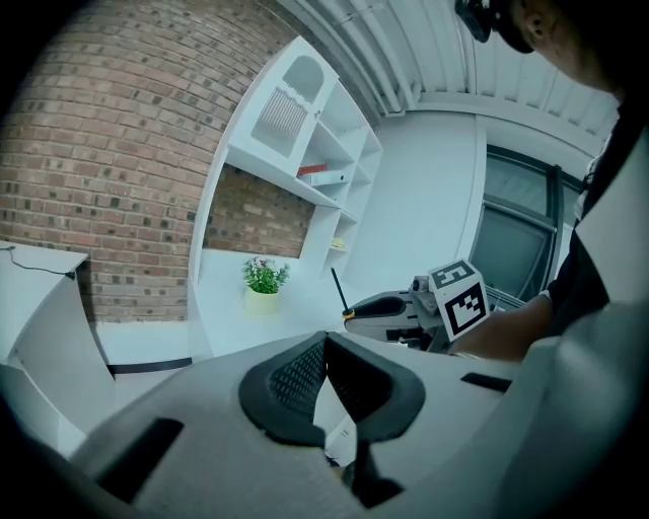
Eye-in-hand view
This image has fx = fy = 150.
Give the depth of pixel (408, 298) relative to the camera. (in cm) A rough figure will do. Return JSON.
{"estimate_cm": 22}

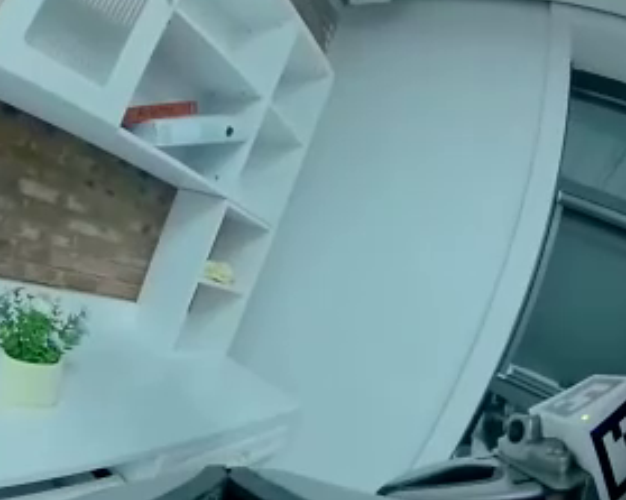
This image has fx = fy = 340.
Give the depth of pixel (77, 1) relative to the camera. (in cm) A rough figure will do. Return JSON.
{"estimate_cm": 47}

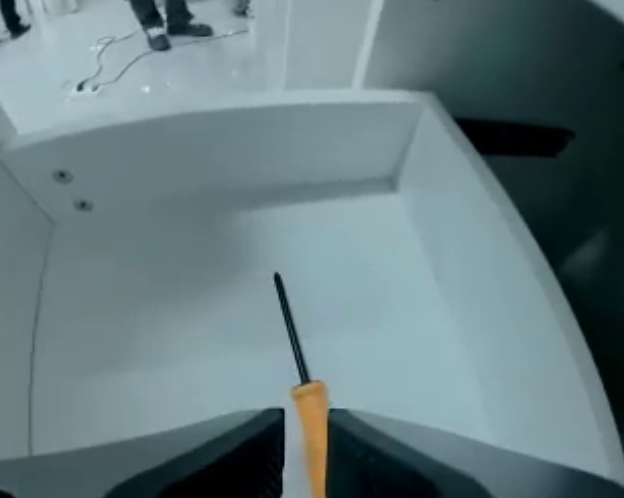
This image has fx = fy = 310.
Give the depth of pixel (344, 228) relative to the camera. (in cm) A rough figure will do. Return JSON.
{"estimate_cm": 24}

